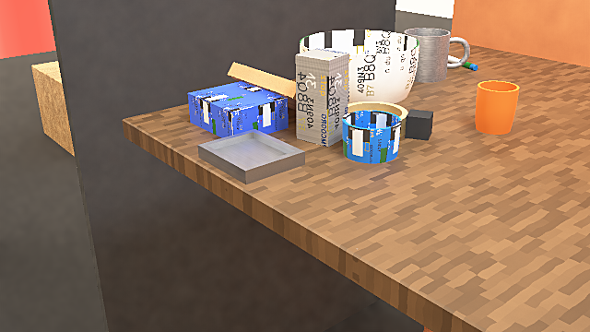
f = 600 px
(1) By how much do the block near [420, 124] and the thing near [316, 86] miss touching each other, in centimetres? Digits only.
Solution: 7.4
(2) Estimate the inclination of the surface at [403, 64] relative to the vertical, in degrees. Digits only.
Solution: 2
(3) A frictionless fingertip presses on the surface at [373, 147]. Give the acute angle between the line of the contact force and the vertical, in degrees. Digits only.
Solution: 87
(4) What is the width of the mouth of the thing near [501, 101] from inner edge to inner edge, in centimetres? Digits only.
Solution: 4.6
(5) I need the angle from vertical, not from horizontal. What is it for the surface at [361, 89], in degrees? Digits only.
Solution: 11
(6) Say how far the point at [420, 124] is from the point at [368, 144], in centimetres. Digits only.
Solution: 10.6
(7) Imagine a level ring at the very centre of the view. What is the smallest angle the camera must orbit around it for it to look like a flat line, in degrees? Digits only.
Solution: 24
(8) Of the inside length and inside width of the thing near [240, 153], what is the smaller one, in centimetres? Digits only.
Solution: 6.8
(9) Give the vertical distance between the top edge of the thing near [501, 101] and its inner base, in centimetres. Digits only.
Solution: 5.4
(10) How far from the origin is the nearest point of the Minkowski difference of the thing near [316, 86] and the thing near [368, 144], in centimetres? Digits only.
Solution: 1.7
